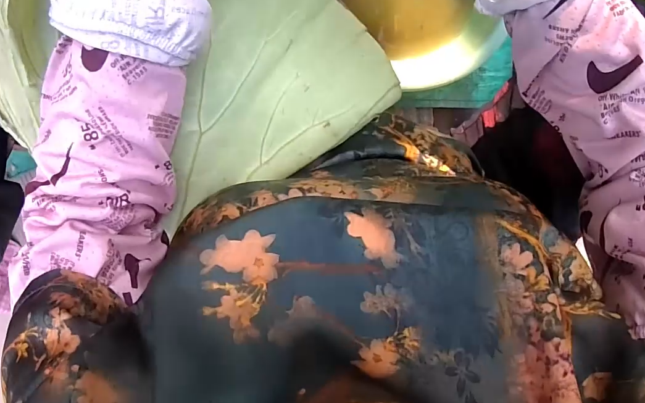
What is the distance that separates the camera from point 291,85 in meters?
0.277

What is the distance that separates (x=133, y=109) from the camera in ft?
0.614

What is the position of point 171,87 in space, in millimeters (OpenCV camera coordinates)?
(-90, -71, 209)

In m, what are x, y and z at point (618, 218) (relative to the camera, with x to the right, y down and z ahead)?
(0.171, 0.004, 0.169)

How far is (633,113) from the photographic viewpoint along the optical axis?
146mm

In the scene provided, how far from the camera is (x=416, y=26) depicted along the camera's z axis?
0.541m

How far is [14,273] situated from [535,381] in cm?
29.2

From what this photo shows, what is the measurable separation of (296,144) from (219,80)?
74mm

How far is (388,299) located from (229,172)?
0.581 feet

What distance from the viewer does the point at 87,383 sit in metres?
0.124

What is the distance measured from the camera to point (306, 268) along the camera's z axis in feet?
0.608

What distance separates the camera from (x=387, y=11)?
0.549m

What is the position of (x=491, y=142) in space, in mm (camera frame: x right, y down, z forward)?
(158, -58, 328)

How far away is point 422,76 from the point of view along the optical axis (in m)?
0.516

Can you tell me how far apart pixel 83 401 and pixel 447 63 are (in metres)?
0.553

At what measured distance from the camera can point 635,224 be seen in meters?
0.157

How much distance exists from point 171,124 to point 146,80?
50 mm
